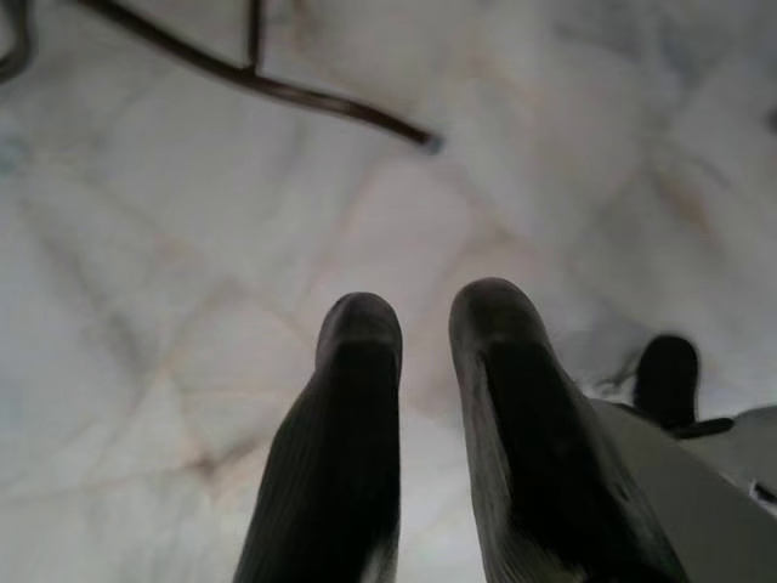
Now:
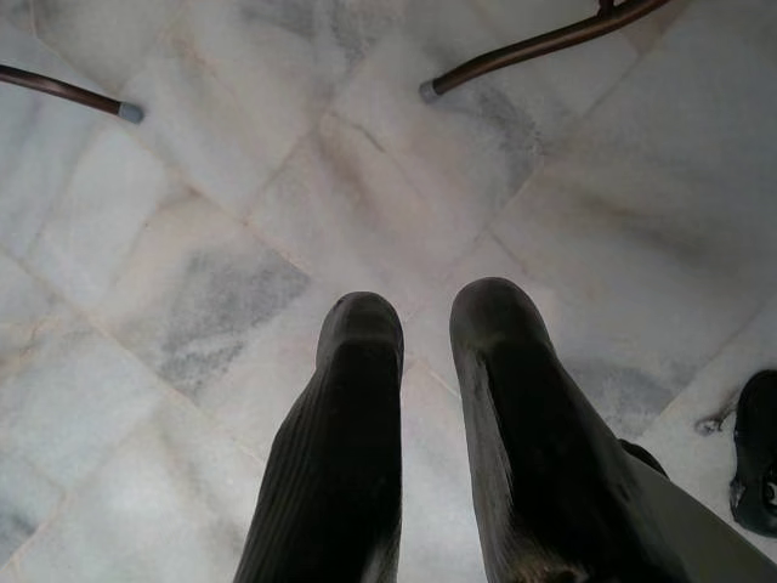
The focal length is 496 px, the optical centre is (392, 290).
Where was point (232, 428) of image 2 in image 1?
[49, 466]
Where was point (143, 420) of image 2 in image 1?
out of view
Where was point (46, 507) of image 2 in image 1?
out of view
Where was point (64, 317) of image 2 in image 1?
out of view
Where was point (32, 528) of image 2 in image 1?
out of view
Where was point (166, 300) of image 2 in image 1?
out of view
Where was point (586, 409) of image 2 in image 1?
on the gripper
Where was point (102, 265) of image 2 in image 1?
out of view
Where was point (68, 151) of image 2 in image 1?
out of view
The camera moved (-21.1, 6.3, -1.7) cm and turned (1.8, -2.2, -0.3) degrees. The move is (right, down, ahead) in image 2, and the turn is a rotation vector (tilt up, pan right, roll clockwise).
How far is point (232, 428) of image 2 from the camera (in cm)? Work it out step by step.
Same point in image 1: (49, 466)
Lens distortion: small
Corrected for the turn = (49, 466) rotated by (-1.8, 2.2, 0.3) degrees = (72, 477)
Disparity in x = 72 - 232 = -160 px
Pixels from centre = 72 - 392 = -320 px
Depth = (focal length * move right - pixels from centre * move ahead) / disparity = (496 * (-21.1) - (-320) * (-1.7)) / (-160) = (-10465.6 - 544) / (-160) = -11009.6 / (-160) = 68.8 cm
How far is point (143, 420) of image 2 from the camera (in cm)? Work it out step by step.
Same point in image 1: out of view, so can't triangulate
Depth by eye: about 69.7 cm
